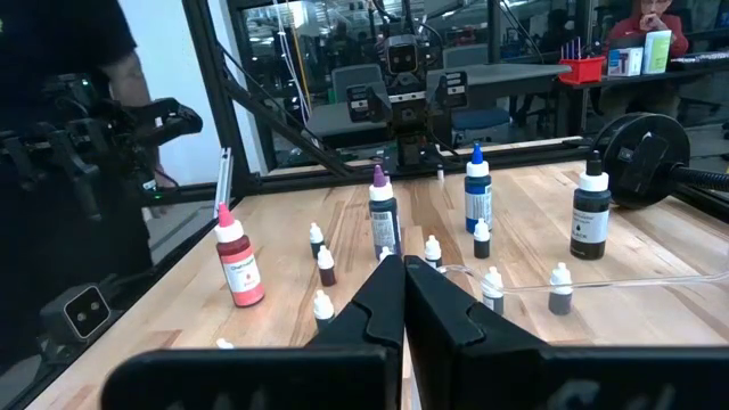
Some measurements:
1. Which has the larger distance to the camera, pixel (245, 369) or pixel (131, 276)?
Pixel (131, 276)
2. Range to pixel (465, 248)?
18.7 in
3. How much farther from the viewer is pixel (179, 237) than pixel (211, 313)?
10.5 in
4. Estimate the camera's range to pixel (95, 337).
15.4 in
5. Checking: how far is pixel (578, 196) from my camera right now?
15.8 in
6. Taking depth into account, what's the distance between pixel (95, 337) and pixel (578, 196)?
21.3 in
